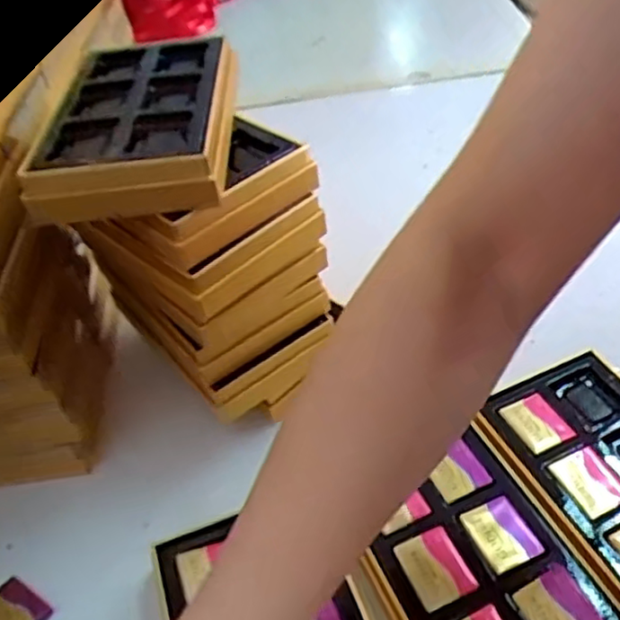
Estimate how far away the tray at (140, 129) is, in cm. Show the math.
Edge pixels: (21, 166), (227, 164)
Actual size ≈ 12.2 cm
Size in the image = √((227 - 21)² + (166 - 164)²) = 206 px
Focal length ≈ 660 px
Distance from the camera = focal length × actual size / size in the image = 660 × 12.2 / 206 = 39.1 cm
